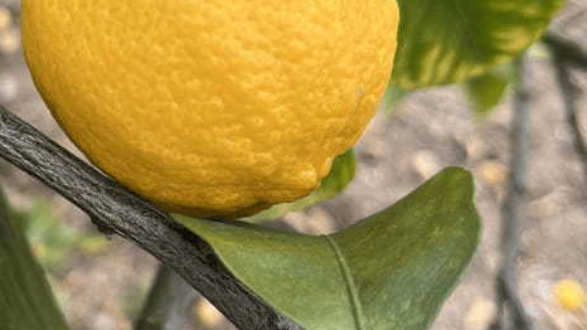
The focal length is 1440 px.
Work out whether the spot at pixel [430, 27] or the lemon near [208, 29] is the more distant one.
Answer:
The spot at pixel [430, 27]
How far is the green leaf near [360, 278] from me, looking through this camera? Use metres.
Answer:
0.268m
How far from the camera would you say the spot at pixel [307, 260] is? Use metres.
Answer:
0.270m
Estimate how far the green leaf near [360, 278] lies from the lemon near [208, 29] in the physical scene. Use metres.
Answer:
0.055m
Please report the distance between the lens and the spot at pixel [310, 79]. Use metres.
Answer:
0.278m
Checking: how far is the spot at pixel [360, 8] from my camera right now? Use metres.
Answer:
0.285m
If you measured straight from the spot at pixel [360, 8] to the spot at pixel [310, 79] with a ruler, what would you get? Use metres.
Answer:
0.019m
